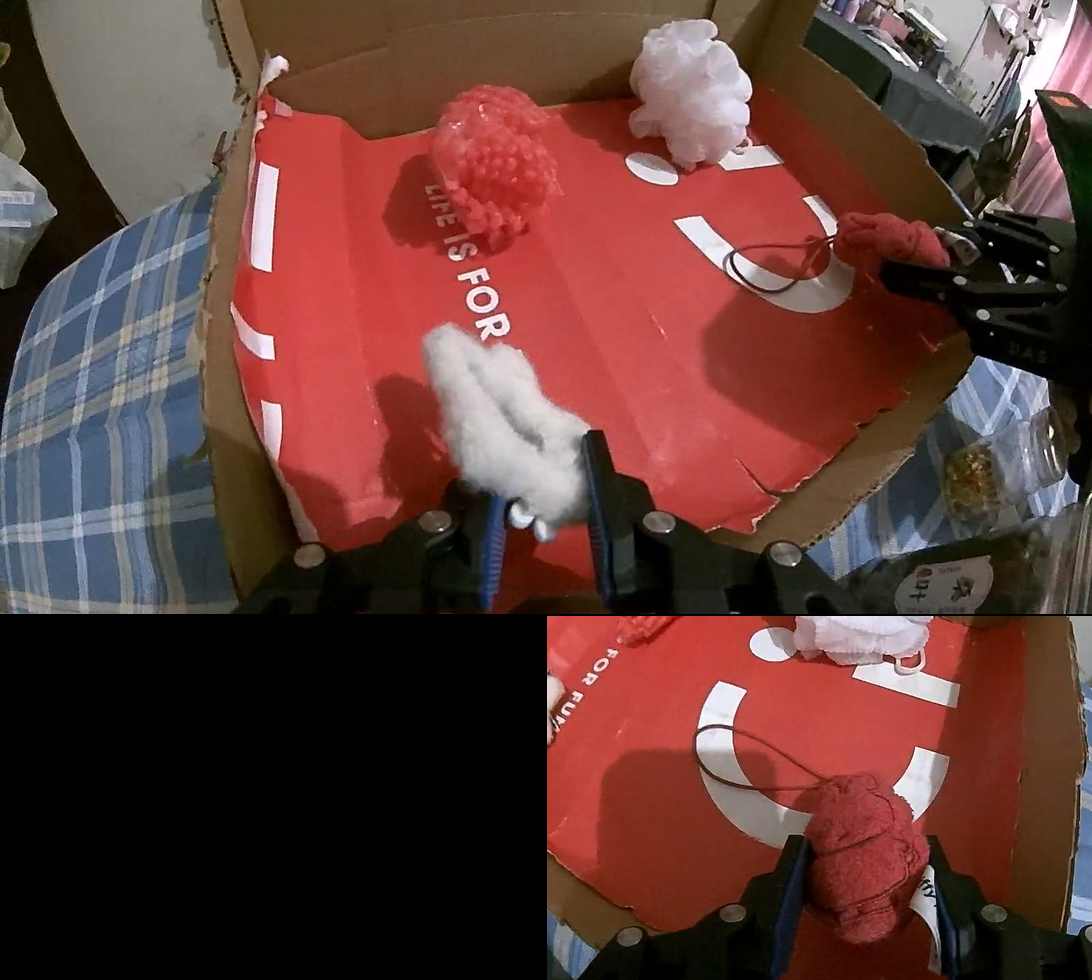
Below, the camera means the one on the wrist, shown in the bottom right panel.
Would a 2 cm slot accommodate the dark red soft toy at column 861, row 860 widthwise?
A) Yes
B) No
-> B)
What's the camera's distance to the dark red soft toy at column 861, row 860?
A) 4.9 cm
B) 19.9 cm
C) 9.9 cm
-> C)
